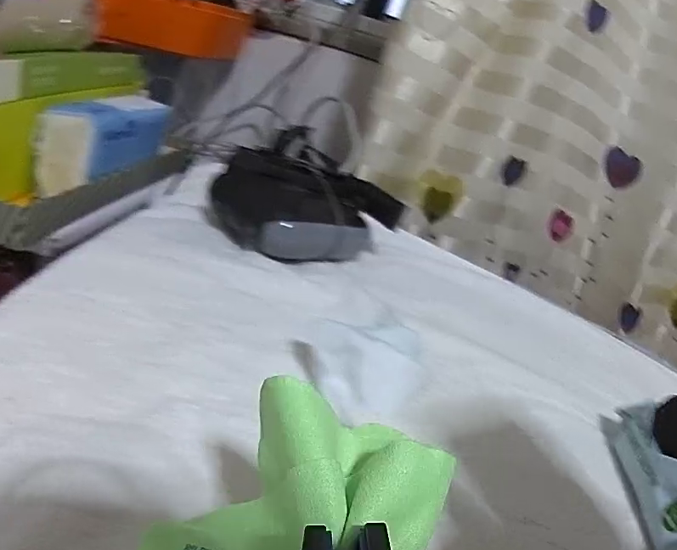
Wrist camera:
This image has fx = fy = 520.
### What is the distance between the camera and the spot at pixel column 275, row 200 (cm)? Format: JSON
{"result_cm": 42.4}

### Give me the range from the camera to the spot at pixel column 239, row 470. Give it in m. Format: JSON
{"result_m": 0.221}

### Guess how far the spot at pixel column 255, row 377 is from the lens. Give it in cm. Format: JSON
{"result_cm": 28.8}

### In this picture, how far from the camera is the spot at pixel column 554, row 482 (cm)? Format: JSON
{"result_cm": 29.2}

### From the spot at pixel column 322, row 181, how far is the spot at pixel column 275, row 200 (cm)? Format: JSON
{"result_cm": 5.4}

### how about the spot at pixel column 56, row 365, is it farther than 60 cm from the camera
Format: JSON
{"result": false}

